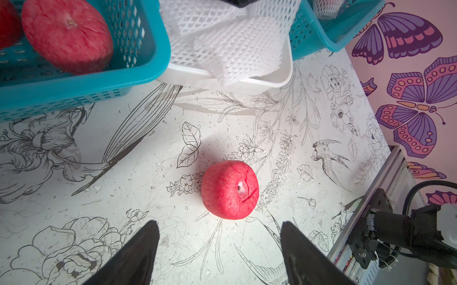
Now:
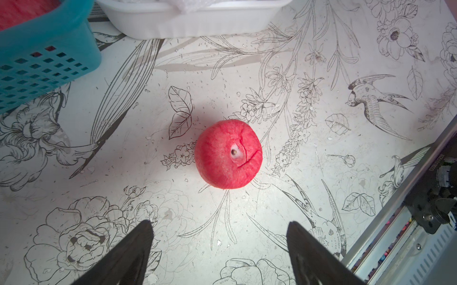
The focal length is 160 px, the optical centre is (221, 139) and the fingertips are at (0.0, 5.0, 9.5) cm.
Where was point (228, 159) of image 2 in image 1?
[236, 194]
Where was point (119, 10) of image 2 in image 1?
[169, 68]
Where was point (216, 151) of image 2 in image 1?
[229, 186]
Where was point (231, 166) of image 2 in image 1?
[238, 200]
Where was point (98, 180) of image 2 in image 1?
[102, 200]
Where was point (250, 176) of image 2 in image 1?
[250, 209]
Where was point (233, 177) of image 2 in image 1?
[239, 209]
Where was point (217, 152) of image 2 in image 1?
[229, 187]
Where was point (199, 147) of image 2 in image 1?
[213, 180]
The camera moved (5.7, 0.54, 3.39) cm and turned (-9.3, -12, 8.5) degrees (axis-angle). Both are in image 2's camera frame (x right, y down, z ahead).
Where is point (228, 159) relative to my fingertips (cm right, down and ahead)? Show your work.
Same point in image 1: (236, 194)
Lens distortion: small
Without the rotation = (236, 194) rotated by (9.3, 12, -8.5) degrees = (276, 163)
Shift in x = 276 − 228 = 48 px
Pixels from centre = 276 − 221 = 55 px
Depth = (focal length × move right − pixels from centre × move ahead) / shift = (160 × 5.7 − 55 × 3.39) / 48 = (912 − 186.45) / 48 = 725.55 / 48 = 15.1 cm
Right of the camera = (x − centre x) × depth / focal length = (228 − 221) × 15.1 / 160 = 0.7 cm
Down from the camera = (y − centre y) × depth / focal length = (159 − 139) × 15.1 / 160 = 1.9 cm
From the fingertips = (right, down, depth) − fingertips = (0.7, 1.9, 15.1) − (0.0, 5.0, 9.5) = (0.7, -3.1, 5.6) cm
Would the fingertips close on that exact spot? no
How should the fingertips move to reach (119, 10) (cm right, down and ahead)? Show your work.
Same point in image 1: (169, 68)
Lens distortion: small
Without the rotation = (169, 68) rotated by (9.3, 12, -8.5) degrees = (189, 46)
Shift in x = 189 − 119 = 70 px
Pixels from centre = 189 − 221 = -32 px
Depth = (focal length × move right − pixels from centre × move ahead) / shift = (160 × 5.7 − (-32) × 3.39) / 70 = (912 − (-108.48)) / 70 = 1020.48 / 70 = 14.6 cm
Right of the camera ≈ -9.2 cm
Down from the camera ≈ -11.1 cm
From the fingertips = (right, down, depth) − fingertips = (-9.2, -11.1, 14.6) − (0.0, 5.0, 9.5) = (-9.2, -16.1, 5.1) cm
Would the fingertips close on that exact spot? no
